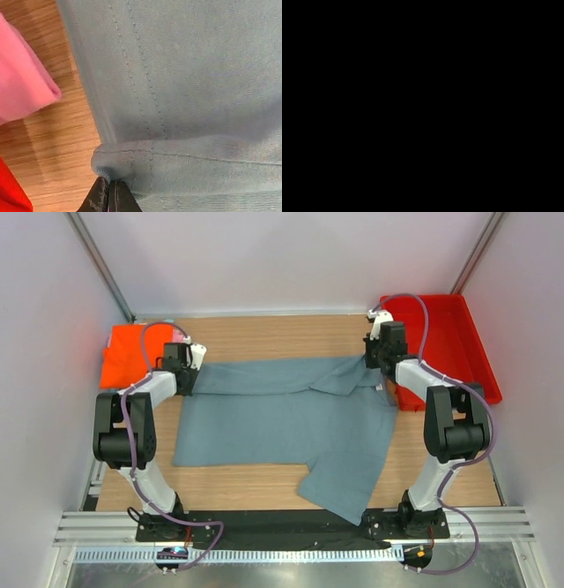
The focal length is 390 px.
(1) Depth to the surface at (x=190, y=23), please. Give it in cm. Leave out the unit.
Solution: 14.8
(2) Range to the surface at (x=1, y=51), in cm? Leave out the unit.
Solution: 14.1
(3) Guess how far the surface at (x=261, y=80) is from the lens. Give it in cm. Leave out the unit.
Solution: 14.7
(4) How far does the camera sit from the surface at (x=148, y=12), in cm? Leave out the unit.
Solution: 15.0
